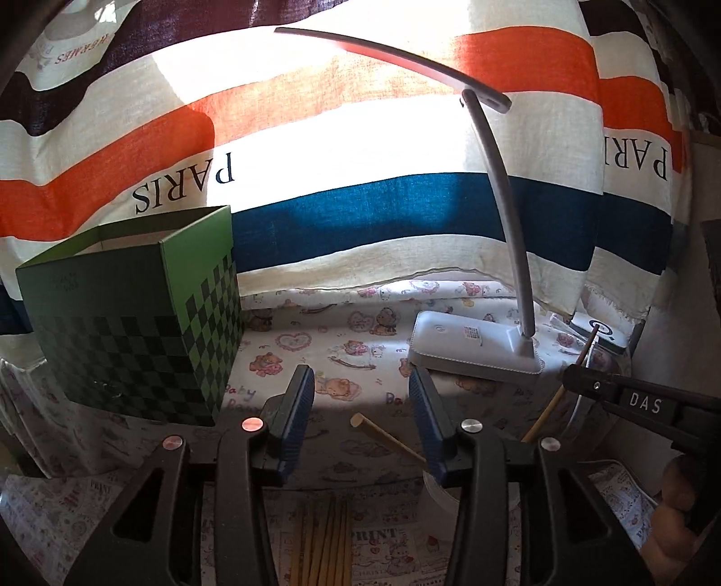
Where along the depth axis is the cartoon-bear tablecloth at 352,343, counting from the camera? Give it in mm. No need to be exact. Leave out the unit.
273
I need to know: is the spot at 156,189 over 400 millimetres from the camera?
No
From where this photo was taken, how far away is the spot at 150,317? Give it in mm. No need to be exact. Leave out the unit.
120
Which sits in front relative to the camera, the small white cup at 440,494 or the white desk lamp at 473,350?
small white cup
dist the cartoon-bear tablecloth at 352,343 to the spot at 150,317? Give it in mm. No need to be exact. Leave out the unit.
190
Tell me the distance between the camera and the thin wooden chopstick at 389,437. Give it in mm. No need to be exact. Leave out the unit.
134
